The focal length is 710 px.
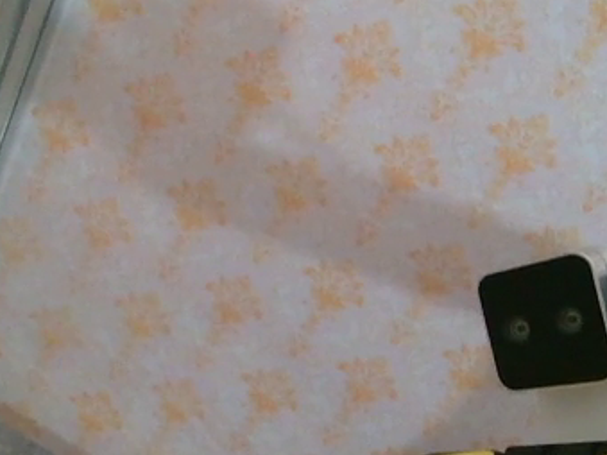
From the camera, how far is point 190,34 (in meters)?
0.610

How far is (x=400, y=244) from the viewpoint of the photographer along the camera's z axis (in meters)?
0.610

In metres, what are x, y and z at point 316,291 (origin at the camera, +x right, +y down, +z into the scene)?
(0.011, 0.058, 0.633)

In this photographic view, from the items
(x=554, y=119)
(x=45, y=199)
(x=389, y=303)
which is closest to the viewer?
(x=554, y=119)

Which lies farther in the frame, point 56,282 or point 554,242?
point 56,282

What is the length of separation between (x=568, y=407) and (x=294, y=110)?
41.9cm

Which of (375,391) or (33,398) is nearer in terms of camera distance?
(375,391)

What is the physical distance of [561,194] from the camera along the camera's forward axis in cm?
57.5

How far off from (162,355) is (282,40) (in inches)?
12.33

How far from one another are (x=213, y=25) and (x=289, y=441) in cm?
38.4

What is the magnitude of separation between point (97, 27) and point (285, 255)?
0.254 metres

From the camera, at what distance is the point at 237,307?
65.2 centimetres

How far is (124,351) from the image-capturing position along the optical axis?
68.6cm

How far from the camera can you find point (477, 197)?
1.931 feet

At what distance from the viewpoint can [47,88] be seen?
0.645m

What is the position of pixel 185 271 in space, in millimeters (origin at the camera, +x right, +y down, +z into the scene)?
(-110, 41, 655)

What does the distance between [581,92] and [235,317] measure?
0.349 metres

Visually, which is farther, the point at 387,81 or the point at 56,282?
the point at 56,282

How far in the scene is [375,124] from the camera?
1.947 ft

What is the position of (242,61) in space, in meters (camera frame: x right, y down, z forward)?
(-0.051, -0.137, 0.606)

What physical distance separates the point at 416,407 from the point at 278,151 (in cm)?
26.2

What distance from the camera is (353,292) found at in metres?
0.626

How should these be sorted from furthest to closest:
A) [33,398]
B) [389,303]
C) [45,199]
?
1. [33,398]
2. [45,199]
3. [389,303]
